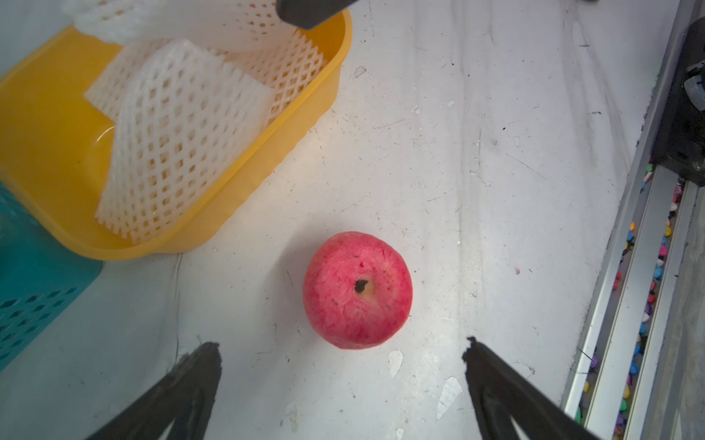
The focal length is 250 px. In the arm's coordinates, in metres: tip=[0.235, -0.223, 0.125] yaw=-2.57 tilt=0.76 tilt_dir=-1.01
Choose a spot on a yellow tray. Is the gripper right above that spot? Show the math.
Yellow tray: pixel (55, 132)
Going straight down, the gripper lands at: (346, 339)
Error right in the image ≈ -0.225 m
Error up in the image ≈ 0.135 m
Image right, in the arm's axes = (cos(yaw), sin(yaw)) = (cos(-2.57), sin(-2.57)) = (-0.841, -0.541)
Image up, in the arm's axes = (-sin(yaw), cos(yaw)) = (0.541, -0.841)
Move = error right × image right + error up × image up = -0.225 × (-0.841, -0.541) + 0.135 × (0.541, -0.841) = (0.262, 0.008) m
Goal = tip + move = (0.235, -0.223) + (0.262, 0.008) = (0.497, -0.215) m
Length of the move = √(0.262² + 0.008²) = 0.262 m
Lined up (within 0.02 m)? 0.262 ≥ 0.02, so no
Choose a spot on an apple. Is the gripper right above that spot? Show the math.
Apple: pixel (358, 292)
Going straight down, the gripper lands at: (346, 339)
Error right in the image ≈ 0.007 m
Error up in the image ≈ 0.023 m
Image right, in the arm's axes = (cos(yaw), sin(yaw)) = (cos(-2.57), sin(-2.57)) = (-0.841, -0.541)
Image up, in the arm's axes = (-sin(yaw), cos(yaw)) = (0.541, -0.841)
Move = error right × image right + error up × image up = 0.007 × (-0.841, -0.541) + 0.023 × (0.541, -0.841) = (0.007, -0.023) m
Goal = tip + move = (0.235, -0.223) + (0.007, -0.023) = (0.242, -0.246) m
Length of the move = √(0.007² + (-0.023)²) = 0.024 m
Lined up (within 0.02 m)? 0.024 ≥ 0.02, so no
